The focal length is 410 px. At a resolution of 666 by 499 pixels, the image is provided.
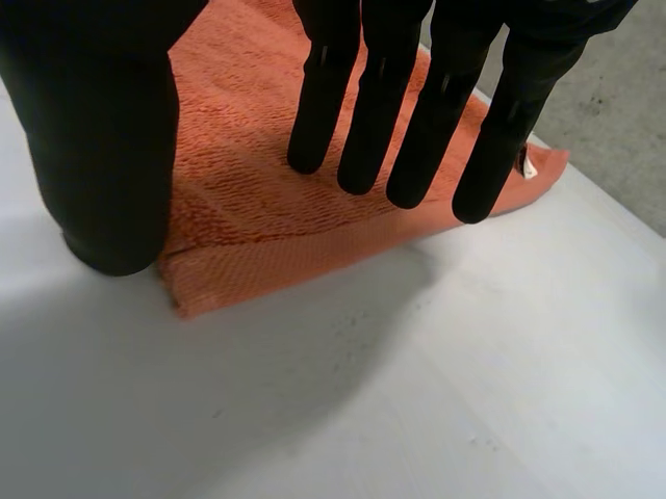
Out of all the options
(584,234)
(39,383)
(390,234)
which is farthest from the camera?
(584,234)

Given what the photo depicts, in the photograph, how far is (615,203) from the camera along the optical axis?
52.2 centimetres

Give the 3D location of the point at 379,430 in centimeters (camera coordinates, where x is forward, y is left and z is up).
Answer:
(10.4, -1.3, -4.7)

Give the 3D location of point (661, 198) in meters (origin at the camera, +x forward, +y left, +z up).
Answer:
(0.513, -0.420, 0.061)

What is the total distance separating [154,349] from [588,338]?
0.650 ft

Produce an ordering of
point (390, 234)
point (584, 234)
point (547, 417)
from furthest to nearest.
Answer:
point (584, 234), point (390, 234), point (547, 417)

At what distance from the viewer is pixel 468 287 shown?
0.571ft

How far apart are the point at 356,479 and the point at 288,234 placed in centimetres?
7.5

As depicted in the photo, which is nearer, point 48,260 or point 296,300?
point 48,260

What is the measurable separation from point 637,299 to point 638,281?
0.136ft

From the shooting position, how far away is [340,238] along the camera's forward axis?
0.149 m

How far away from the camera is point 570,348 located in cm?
18.2

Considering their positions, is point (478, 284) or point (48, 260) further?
point (478, 284)

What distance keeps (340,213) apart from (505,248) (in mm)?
111

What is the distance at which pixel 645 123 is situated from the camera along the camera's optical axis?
505 mm

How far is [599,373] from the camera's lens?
18.0 centimetres

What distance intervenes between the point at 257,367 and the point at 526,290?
152 millimetres

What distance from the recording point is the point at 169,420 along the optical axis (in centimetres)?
8.2

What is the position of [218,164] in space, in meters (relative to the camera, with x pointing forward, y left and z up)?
(0.149, 0.040, 0.030)

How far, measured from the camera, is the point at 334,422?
9.9cm

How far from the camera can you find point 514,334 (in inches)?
6.56

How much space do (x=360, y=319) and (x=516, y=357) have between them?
7.1 centimetres

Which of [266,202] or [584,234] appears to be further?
[584,234]
